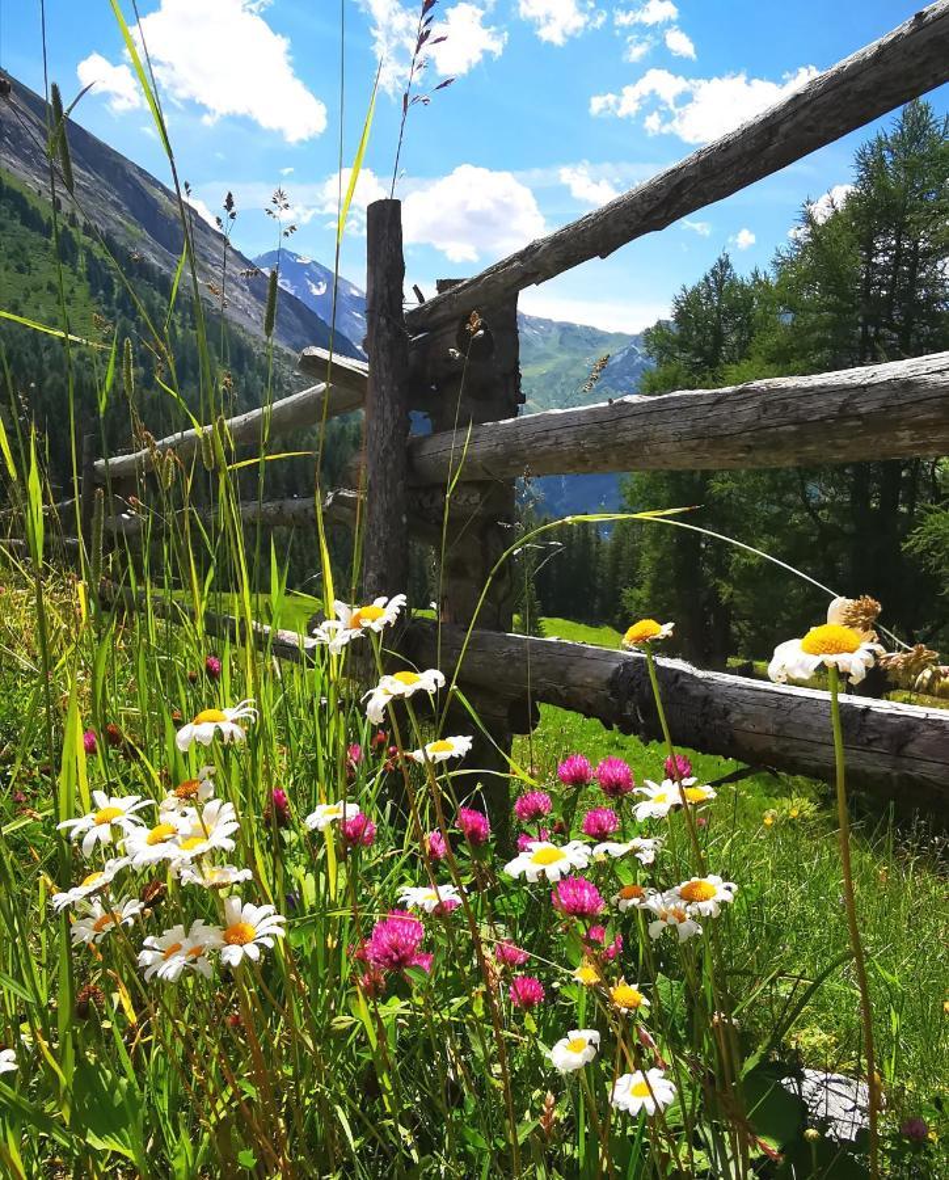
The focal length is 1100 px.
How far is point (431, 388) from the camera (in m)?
2.46
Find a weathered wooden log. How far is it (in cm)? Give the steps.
Pixel: (386, 401)
Edges: (386, 201), (386, 594)
Span in the image = 594 - 201 = 393 px
True span ≈ 84.0 cm
Depth = focal length × true span / span in the image = 1100 × 84.0 / 393 = 235.1 cm
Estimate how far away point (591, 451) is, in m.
1.98
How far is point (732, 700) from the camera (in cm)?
174.4
